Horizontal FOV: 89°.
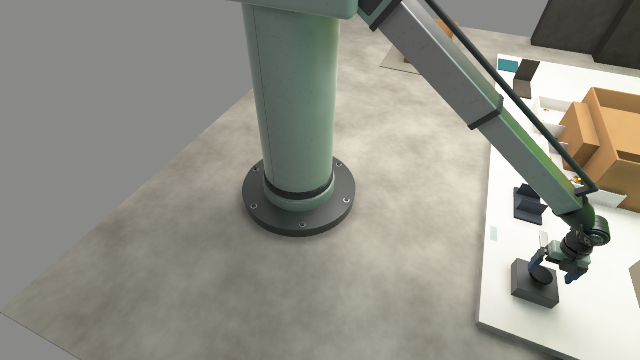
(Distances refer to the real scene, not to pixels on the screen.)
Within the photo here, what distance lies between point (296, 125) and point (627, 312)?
1.194 meters

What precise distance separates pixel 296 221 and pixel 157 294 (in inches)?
20.73

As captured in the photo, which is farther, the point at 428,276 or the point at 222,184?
the point at 222,184

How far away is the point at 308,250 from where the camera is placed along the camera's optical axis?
1.204m

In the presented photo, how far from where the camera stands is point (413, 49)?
73.0 cm

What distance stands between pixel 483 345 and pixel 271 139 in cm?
91.4

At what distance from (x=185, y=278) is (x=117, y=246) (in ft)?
1.031

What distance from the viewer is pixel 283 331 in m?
0.998

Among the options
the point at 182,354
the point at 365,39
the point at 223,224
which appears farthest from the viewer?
the point at 365,39

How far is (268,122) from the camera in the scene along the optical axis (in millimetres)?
1030

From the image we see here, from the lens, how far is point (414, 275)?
3.736 feet

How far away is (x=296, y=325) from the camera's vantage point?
101.1 cm

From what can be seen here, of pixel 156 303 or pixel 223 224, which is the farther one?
pixel 223 224

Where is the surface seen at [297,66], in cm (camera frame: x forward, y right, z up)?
(87.1, -6.0, 30.5)

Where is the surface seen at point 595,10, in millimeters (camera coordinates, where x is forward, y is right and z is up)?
(2291, 1944, 1196)

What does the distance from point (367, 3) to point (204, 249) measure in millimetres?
968

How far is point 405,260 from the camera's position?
1181mm

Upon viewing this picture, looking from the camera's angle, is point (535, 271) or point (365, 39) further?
point (365, 39)

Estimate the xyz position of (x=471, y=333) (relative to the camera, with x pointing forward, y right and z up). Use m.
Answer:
(1.002, 0.468, -0.474)

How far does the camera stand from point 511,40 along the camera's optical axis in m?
2.639

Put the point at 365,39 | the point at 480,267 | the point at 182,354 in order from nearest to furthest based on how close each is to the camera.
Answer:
the point at 182,354
the point at 480,267
the point at 365,39

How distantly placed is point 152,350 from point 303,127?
2.625ft

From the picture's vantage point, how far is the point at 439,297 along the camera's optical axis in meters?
1.083
